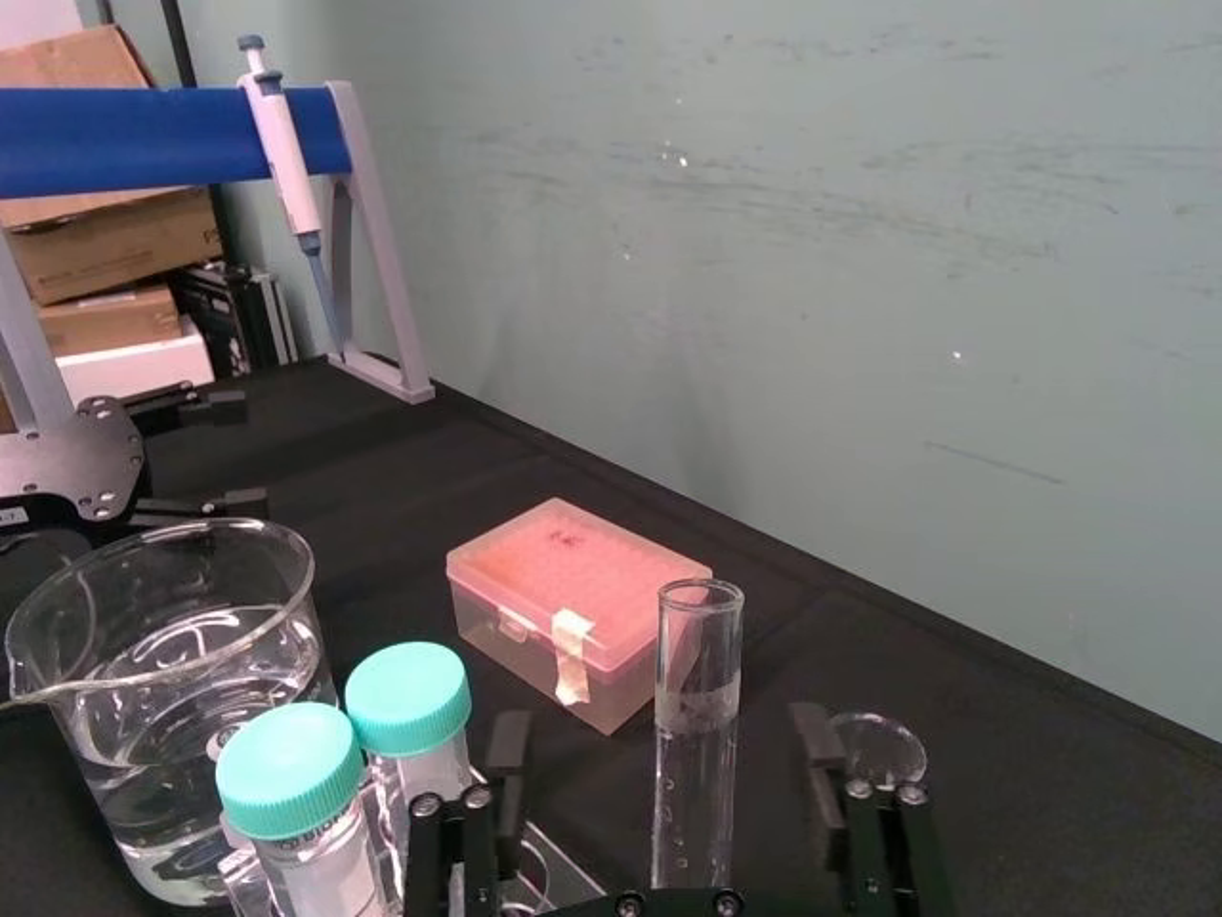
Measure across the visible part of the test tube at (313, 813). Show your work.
True size ≈ 3.1 cm
Endpoints: (231, 827), (361, 806)
Size in the image = sqrt((361 - 231)^2 + (827 - 806)^2) = 132 px
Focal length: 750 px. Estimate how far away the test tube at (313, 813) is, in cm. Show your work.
Distance = focal length * true size / size in the image = 750 * 3.1 / 132 = 17.6 cm
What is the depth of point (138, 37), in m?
1.83
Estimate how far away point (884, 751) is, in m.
0.30
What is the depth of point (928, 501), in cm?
72.3
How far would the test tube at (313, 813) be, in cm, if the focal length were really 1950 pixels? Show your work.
Distance = focal length * true size / size in the image = 1950 * 3.1 / 132 = 45.8 cm
